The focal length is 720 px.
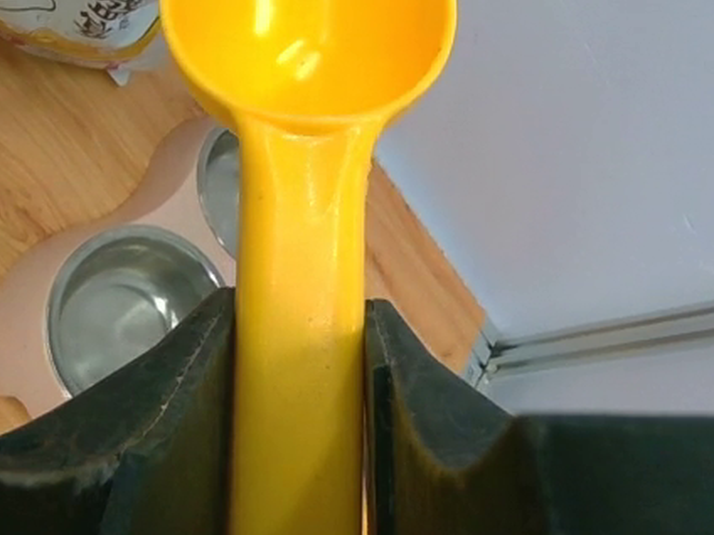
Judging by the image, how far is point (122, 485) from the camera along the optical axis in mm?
62

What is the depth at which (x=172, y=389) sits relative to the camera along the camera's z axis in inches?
3.66

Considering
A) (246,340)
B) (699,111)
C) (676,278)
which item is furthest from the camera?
(676,278)

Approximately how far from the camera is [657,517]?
32 millimetres

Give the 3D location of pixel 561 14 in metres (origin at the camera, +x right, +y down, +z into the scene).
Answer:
(0.168, -0.209, 0.587)

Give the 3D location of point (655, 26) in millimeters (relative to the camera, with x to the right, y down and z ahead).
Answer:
(234, -190, 561)

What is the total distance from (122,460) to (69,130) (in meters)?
0.48

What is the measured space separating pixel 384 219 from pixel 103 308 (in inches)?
13.01

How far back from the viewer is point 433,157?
0.73 meters

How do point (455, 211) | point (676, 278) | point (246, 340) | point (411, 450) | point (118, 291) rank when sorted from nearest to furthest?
point (411, 450) < point (246, 340) < point (118, 291) < point (676, 278) < point (455, 211)

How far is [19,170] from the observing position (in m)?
0.47

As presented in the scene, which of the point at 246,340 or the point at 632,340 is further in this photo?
the point at 632,340

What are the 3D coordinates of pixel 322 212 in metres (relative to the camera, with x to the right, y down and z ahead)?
(-0.006, -0.009, 0.123)

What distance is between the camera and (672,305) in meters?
0.72

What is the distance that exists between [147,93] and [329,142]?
1.551 ft

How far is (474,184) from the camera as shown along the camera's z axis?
729 mm

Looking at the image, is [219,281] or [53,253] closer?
[53,253]

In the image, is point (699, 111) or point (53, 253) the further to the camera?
point (699, 111)

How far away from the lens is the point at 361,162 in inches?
5.02

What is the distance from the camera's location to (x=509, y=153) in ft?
2.27

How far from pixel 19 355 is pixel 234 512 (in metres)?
0.35

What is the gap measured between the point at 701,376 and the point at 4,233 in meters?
0.59

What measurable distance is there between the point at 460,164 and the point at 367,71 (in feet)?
1.93
